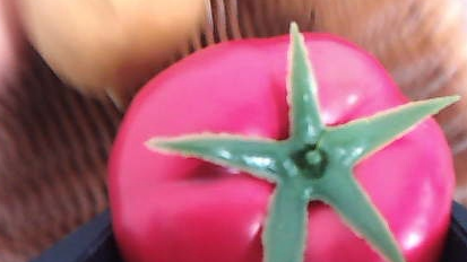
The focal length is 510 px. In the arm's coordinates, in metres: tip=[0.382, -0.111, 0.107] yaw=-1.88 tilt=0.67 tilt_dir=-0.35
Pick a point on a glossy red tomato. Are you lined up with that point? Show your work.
Glossy red tomato: pixel (287, 189)
Spot straight below the gripper: (288, 210)
Error right in the picture: about -0.001 m
Error up in the picture: about 0.003 m
Picture right, in the arm's axes = (cos(yaw), sin(yaw)) = (cos(-1.88), sin(-1.88)) = (-0.304, -0.953)
Picture up, in the arm's axes = (-sin(yaw), cos(yaw)) = (0.953, -0.304)
Move = error right * picture right + error up * picture up = -0.001 * (-0.304, -0.953) + 0.003 * (0.953, -0.304) = (0.003, 0.000) m
Goal = tip + move = (0.382, -0.111) + (0.003, 0.000) = (0.385, -0.111) m
Distance to move = sqrt(0.003^2 + 0.000^2) = 0.003 m
Lined up (within 0.02 m)? 0.003 < 0.02, so yes
